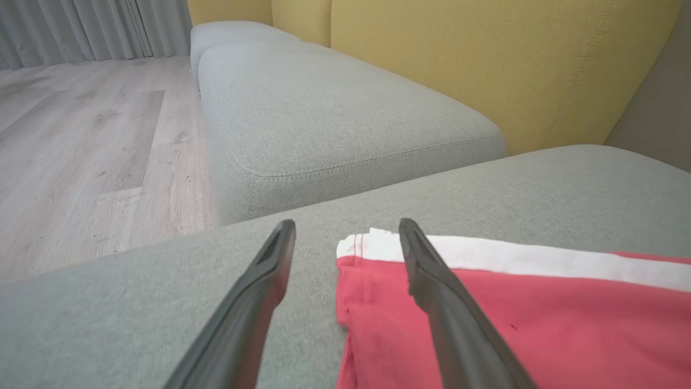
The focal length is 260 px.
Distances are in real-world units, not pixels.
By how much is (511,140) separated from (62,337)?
73.4cm

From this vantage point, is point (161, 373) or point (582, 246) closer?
point (161, 373)

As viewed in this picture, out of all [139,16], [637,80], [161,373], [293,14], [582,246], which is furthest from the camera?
[139,16]

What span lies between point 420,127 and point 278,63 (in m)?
0.50

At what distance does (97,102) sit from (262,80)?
157.8cm

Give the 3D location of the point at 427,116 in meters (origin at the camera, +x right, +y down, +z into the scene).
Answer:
(0.155, -0.171, 0.500)

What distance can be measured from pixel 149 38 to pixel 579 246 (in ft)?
11.73

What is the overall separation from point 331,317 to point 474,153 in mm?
453

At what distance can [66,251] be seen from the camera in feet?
2.13

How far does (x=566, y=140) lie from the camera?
55.6 centimetres

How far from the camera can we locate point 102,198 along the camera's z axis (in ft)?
2.68

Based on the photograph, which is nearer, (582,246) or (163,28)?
(582,246)

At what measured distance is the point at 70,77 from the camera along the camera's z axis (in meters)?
1.93

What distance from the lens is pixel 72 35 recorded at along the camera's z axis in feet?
7.41

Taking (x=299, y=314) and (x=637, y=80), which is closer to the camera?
(x=299, y=314)

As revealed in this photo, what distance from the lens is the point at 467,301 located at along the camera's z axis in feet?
0.23

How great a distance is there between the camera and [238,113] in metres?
0.49

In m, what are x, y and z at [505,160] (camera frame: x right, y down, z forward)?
(0.231, -0.066, 0.379)

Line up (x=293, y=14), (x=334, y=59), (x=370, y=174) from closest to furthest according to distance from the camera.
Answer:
(x=370, y=174)
(x=334, y=59)
(x=293, y=14)

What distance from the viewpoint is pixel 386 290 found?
15.7cm

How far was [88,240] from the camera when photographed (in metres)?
0.68

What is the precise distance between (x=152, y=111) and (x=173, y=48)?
181.3 cm

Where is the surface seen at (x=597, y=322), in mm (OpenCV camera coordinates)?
(147, 68, 147)
